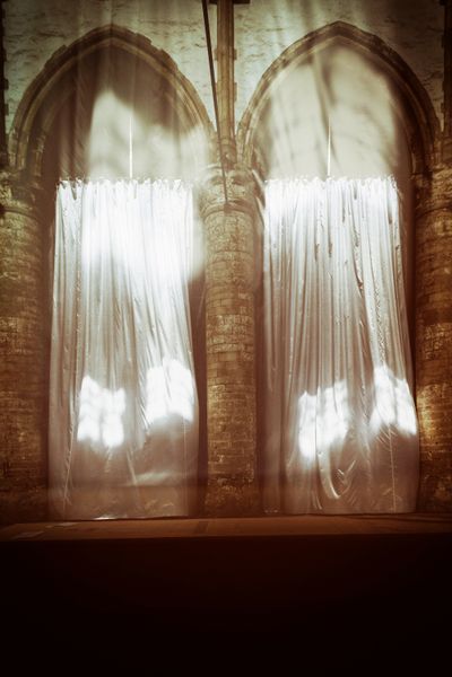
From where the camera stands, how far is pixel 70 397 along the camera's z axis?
271 inches

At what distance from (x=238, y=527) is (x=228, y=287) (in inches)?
120

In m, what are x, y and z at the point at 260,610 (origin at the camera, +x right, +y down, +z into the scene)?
(0.23, 1.84, 3.33)

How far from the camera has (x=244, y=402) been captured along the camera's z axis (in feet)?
21.7

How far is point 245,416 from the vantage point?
6.61 metres

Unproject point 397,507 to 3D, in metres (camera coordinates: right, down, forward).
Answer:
(2.27, 2.24, 6.58)

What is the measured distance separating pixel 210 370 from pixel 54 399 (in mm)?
2199

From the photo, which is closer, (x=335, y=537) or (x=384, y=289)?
(x=335, y=537)

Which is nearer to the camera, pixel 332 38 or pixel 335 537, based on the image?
pixel 335 537

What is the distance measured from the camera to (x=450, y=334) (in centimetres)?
668

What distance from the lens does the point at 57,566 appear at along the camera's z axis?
424cm

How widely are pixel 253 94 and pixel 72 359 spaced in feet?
14.9

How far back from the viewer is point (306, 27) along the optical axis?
7.21m

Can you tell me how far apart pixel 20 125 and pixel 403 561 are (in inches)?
282

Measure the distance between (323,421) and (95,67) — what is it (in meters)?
6.12

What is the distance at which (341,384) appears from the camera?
6.90 metres

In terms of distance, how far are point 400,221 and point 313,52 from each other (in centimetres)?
279

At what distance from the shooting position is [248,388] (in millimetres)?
6691

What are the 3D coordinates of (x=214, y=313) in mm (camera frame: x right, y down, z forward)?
(-163, -348, 6785)

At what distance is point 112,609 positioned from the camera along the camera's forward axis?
11.3 ft
